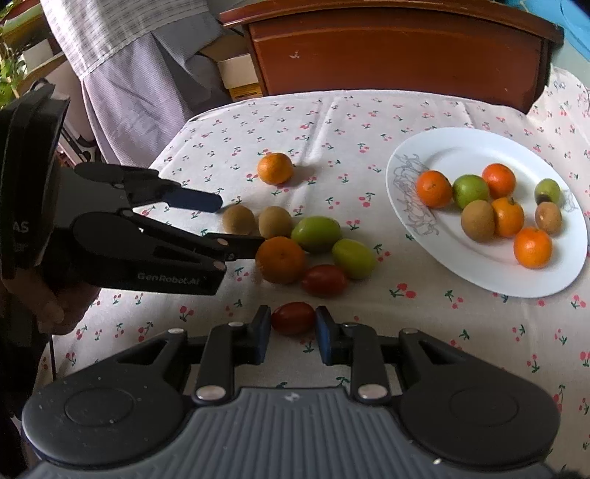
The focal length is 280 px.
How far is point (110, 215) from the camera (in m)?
0.129
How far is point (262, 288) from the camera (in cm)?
19.4
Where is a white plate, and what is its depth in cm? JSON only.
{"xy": [455, 152], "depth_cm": 23.2}
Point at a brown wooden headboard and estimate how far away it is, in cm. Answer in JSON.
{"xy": [486, 50], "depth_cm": 22.2}
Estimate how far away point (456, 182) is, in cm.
18.3
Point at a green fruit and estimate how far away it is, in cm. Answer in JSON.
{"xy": [353, 257], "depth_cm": 17.4}
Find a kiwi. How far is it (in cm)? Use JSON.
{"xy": [478, 225], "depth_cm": 16.0}
